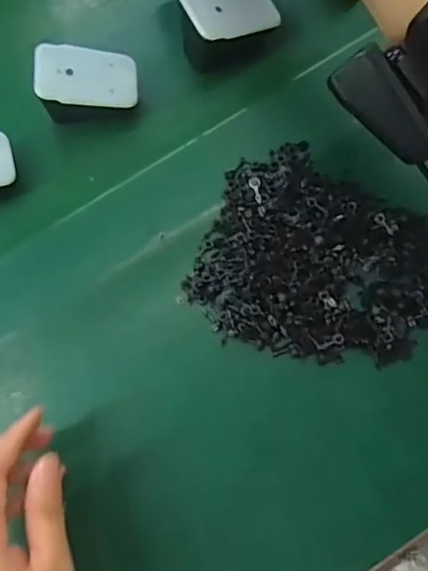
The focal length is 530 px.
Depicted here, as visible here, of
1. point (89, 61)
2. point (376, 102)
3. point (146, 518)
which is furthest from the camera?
point (89, 61)

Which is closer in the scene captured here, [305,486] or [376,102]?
[376,102]

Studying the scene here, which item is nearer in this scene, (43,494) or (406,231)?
(43,494)

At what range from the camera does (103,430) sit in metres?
0.338

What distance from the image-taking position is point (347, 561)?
32.8 centimetres

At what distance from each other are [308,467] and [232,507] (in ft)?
0.183

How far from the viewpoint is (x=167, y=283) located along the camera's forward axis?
0.360m

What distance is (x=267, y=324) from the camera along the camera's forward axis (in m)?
0.345

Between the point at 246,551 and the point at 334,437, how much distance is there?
0.092 meters

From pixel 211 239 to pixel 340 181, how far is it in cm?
10.1

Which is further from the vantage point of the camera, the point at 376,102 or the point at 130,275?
the point at 130,275

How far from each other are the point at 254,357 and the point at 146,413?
81 millimetres

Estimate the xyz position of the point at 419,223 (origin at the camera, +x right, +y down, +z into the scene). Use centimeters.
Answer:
(13.9, -4.2, 36.4)

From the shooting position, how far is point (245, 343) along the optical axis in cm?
34.8

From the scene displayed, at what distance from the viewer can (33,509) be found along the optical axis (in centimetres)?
25.8

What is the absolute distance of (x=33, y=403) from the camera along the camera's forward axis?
337 mm

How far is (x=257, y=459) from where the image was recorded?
0.344m

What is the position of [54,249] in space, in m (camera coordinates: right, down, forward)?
(-0.113, -0.026, 0.369)

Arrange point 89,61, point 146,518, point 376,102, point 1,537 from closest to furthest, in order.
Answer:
point 1,537 → point 376,102 → point 146,518 → point 89,61

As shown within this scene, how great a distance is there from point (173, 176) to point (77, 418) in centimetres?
18.3

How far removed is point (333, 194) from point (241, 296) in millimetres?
98

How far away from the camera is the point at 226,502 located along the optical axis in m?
0.339

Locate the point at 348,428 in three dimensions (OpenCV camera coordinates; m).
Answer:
(0.088, 0.094, 0.345)
